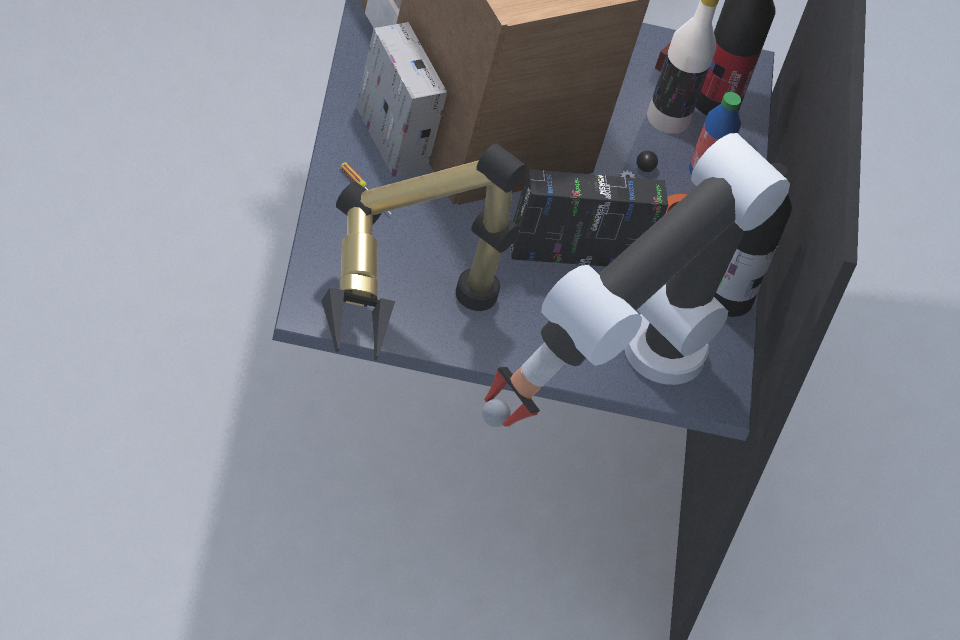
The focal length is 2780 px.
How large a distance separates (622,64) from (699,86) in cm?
27.3

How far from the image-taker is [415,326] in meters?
4.413

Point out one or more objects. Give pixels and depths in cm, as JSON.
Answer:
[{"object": "screwdriver", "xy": [354, 176], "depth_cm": 457.6}, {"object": "ball", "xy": [647, 161], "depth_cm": 470.1}]

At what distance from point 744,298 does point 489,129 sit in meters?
0.499

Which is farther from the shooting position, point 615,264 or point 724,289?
point 724,289

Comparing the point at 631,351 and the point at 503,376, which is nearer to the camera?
the point at 503,376

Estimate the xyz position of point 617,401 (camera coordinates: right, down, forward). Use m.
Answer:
(0.218, 0.129, 4.395)

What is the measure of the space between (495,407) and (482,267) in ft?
1.069

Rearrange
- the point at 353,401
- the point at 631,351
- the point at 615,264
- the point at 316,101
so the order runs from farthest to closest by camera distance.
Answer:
the point at 316,101 > the point at 353,401 > the point at 631,351 > the point at 615,264

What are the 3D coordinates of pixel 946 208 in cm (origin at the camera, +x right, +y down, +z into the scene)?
(96.3, -23.0, 573.0)

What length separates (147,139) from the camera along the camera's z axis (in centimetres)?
542.8

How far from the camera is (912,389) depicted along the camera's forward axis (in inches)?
212.36

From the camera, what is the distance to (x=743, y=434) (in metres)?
4.418

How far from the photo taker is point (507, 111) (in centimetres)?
445.5

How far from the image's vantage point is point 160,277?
521.2cm

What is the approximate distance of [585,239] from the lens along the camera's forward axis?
451.6cm

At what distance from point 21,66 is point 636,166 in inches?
55.73

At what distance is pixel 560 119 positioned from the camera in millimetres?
4536
